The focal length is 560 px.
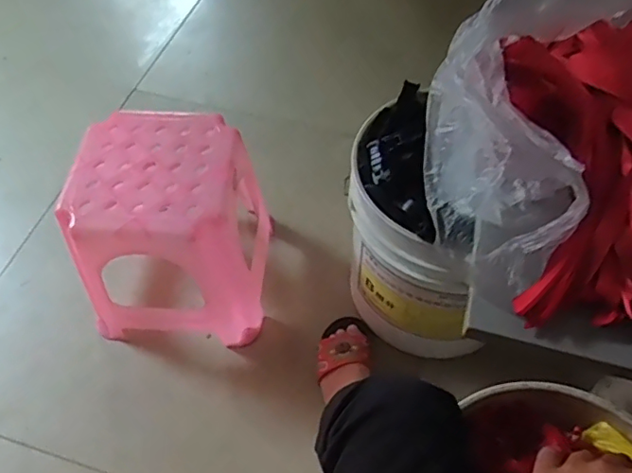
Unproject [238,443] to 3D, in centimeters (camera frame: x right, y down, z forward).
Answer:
(-12.4, 33.2, 90.5)

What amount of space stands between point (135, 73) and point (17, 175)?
1.276 ft

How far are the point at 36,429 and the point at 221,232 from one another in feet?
1.567

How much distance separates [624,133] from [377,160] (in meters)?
0.338

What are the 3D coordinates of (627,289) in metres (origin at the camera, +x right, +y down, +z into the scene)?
(0.215, 0.037, 0.387)

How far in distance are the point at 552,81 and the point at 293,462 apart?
26.93 inches

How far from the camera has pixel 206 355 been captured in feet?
3.137

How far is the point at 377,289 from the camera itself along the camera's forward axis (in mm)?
860

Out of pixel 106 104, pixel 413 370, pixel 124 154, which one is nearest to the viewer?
pixel 124 154

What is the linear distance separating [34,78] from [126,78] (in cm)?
25.0

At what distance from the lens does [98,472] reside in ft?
2.847

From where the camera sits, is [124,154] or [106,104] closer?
[124,154]

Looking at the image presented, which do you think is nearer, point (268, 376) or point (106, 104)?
point (268, 376)

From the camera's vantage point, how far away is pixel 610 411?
1.859 feet

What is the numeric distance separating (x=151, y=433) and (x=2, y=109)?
925 millimetres

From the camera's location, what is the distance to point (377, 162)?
75.2cm

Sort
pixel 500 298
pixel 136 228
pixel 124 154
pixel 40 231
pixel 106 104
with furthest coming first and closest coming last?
pixel 106 104 > pixel 40 231 > pixel 124 154 > pixel 136 228 > pixel 500 298

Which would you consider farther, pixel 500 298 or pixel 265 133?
pixel 265 133

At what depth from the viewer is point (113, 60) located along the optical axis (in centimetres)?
145.4

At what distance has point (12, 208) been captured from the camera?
45.09 inches

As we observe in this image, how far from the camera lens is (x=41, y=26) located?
155.1 centimetres

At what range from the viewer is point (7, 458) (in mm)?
878

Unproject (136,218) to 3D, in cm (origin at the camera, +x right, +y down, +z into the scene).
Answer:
(-24.2, -2.4, 76.0)
